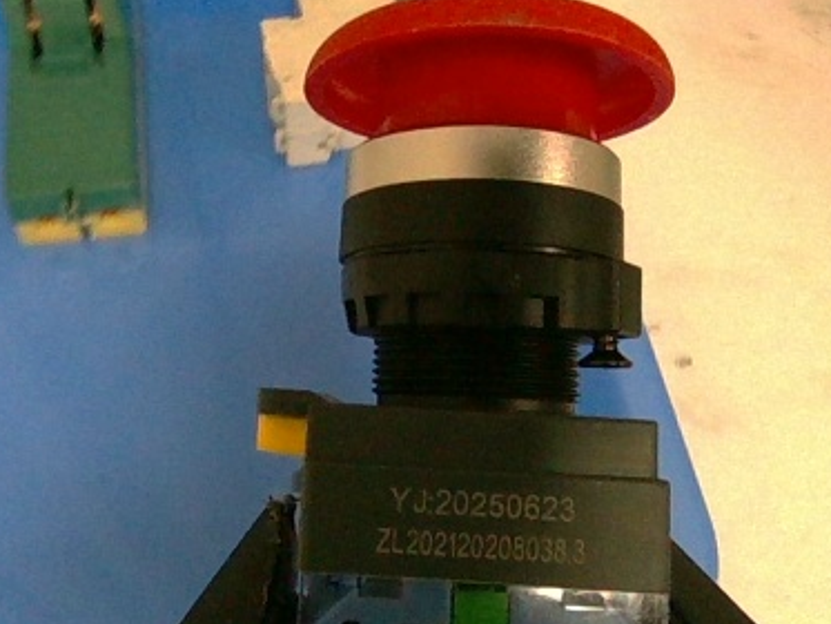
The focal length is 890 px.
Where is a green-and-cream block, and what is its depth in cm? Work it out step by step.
Location: (76, 83)
Edge pixels: (9, 70), (131, 61)
Apparent size = √((131 - 9)² + (70 - 61)²) = 122 px
Real size ≈ 4.1 cm
Distance = focal length × real size / apparent size = 890 × 4.1 / 122 = 29.9 cm
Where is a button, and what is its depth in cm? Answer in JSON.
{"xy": [489, 330], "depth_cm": 7.7}
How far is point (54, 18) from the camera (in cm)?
30.6
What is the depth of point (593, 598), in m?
0.071
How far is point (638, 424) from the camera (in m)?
0.075
